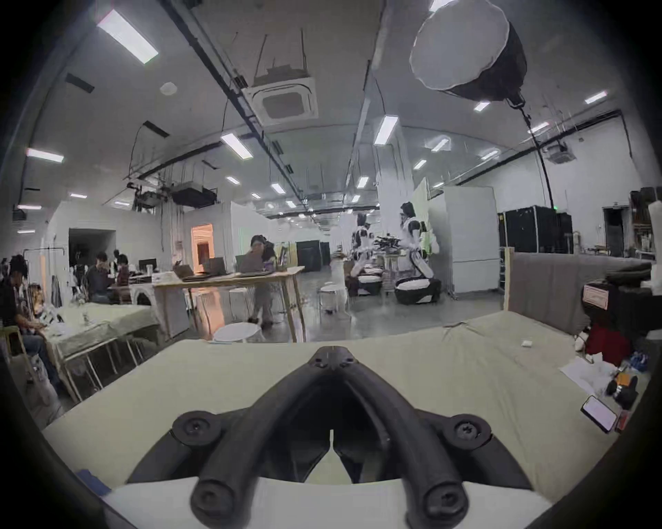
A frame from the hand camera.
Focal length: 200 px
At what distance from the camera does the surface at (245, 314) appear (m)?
The depth is 2.536m.
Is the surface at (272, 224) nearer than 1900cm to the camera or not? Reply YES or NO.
YES
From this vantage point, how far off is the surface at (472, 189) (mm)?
The camera is 2475mm from the surface at (472, 189).
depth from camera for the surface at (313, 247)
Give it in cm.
The camera is 804.6cm from the surface at (313, 247).
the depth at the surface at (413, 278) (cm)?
292.6cm.
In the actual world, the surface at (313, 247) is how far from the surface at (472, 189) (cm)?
That's roughly 634.4cm.
